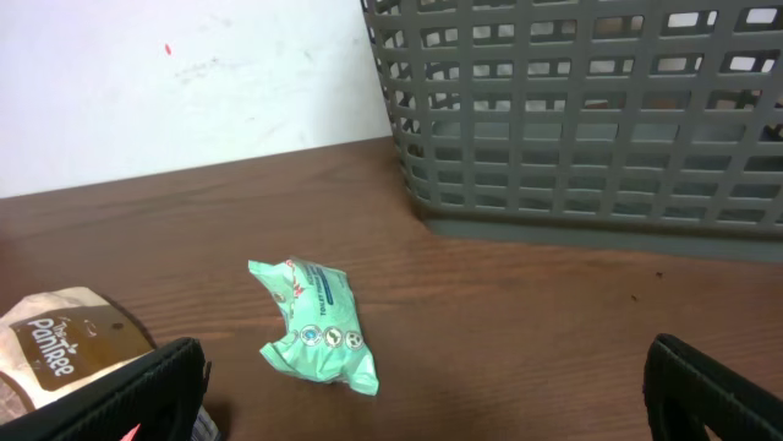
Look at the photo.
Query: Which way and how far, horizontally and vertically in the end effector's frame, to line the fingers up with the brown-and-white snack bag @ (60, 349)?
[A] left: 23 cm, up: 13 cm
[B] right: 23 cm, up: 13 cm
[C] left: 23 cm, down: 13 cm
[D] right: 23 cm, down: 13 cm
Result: C
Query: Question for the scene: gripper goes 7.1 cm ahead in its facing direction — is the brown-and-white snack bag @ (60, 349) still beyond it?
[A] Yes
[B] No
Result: A
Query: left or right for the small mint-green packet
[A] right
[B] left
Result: B
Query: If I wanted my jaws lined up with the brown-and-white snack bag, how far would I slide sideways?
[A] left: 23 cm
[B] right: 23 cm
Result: A
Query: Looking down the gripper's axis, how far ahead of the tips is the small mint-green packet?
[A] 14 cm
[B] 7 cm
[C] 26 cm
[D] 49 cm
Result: A
